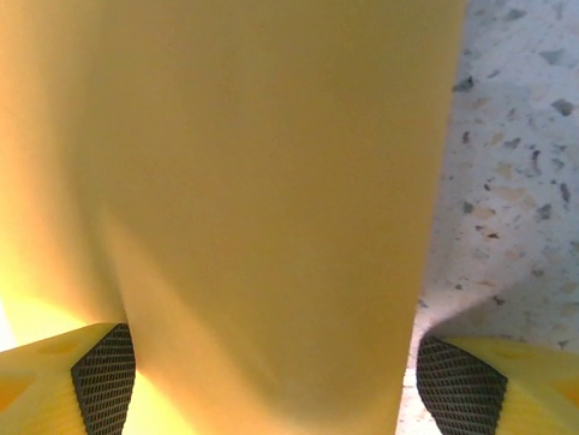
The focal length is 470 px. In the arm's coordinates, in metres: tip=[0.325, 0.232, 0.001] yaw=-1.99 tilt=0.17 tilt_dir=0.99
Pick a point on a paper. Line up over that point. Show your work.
Paper: at (254, 119)
Where the gripper would land: (286, 346)
Offset right in the picture ≈ -0.004 m
Offset up in the picture ≈ 0.049 m
Picture right, in the arm's axes = (cos(yaw), sin(yaw)) = (cos(-1.99), sin(-1.99)) = (-0.407, -0.913)
Picture up, in the arm's axes = (-sin(yaw), cos(yaw)) = (0.913, -0.407)
Move = offset right × picture right + offset up × picture up = -0.004 × (-0.407, -0.913) + 0.049 × (0.913, -0.407) = (0.046, -0.016) m
Target = tip + move = (0.325, 0.232) + (0.046, -0.016) = (0.371, 0.216) m
Length of the move = √(0.046² + (-0.016)²) = 0.049 m
Lined up to begin with (within 0.02 m)? 0.049 ≥ 0.02, so no
